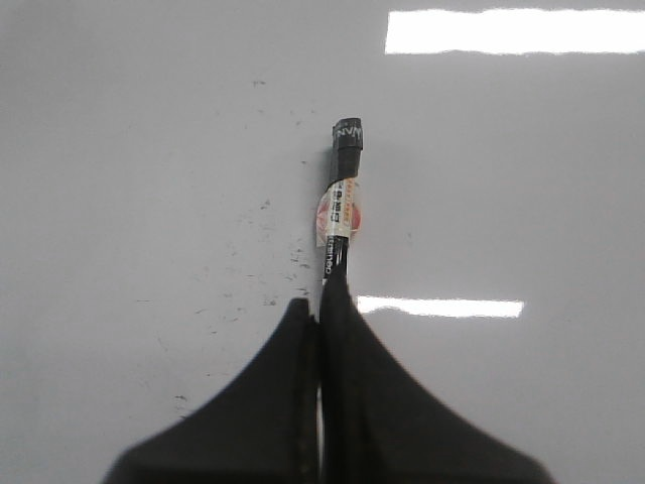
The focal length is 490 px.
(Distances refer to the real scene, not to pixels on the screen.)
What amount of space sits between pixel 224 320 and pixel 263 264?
0.044 metres

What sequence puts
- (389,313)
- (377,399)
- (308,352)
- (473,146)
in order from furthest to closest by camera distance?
(473,146) → (389,313) → (308,352) → (377,399)

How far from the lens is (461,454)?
0.197ft

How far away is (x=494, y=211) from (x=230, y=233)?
183 mm

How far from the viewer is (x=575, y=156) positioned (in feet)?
1.156

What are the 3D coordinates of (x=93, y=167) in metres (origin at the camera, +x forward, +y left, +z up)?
(0.347, 0.160, 0.036)

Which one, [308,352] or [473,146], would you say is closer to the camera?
[308,352]

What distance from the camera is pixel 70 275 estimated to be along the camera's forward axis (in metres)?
0.331

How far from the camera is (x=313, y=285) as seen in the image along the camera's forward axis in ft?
1.089

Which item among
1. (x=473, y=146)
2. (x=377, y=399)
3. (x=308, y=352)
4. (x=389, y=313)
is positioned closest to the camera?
(x=377, y=399)

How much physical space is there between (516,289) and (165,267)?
236 mm

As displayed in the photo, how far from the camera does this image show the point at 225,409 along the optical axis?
7.2cm

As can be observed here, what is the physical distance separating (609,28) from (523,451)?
309mm

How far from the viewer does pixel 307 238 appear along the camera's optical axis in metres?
0.338

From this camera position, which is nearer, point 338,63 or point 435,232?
point 435,232

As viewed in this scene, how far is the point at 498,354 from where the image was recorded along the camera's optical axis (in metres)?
0.324

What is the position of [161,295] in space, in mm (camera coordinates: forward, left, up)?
(329, 107, -51)

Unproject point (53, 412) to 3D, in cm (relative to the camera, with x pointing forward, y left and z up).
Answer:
(31.3, 16.9, -12.1)

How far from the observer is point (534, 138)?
355 mm

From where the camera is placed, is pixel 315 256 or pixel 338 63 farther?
pixel 338 63

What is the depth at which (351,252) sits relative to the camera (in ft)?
1.103

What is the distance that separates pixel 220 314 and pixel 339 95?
17.6cm
